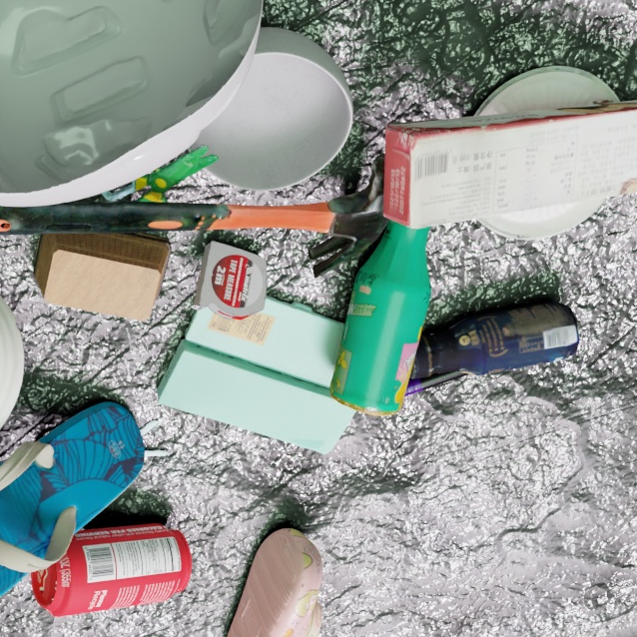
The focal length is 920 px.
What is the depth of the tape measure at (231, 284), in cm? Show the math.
Opposite edges: (240, 248), (225, 315)
Actual size ≈ 6.0 cm
Size in the image = √((240 − 225)² + (315 − 248)²) = 69 px
Depth = focal length × actual size / size in the image = 920 × 6.0 / 69 = 80.0 cm
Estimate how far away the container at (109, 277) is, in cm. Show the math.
Opposite edges: (35, 260), (161, 281)
Actual size ≈ 10.9 cm
Size in the image = √((161 − 35)² + (281 − 260)²) = 128 px
Depth = focal length × actual size / size in the image = 920 × 10.9 / 128 = 78.3 cm
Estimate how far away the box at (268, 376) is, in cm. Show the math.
Opposite edges: (171, 357), (355, 412)
Actual size ≈ 18.0 cm
Size in the image = √((355 − 171)² + (412 − 357)²) = 192 px
Depth = focal length × actual size / size in the image = 920 × 18.0 / 192 = 86.2 cm
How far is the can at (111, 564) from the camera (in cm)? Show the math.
Opposite edges: (30, 580), (191, 556)
Actual size ≈ 15.5 cm
Size in the image = √((191 − 30)² + (580 − 556)²) = 163 px
Depth = focal length × actual size / size in the image = 920 × 15.5 / 163 = 87.5 cm
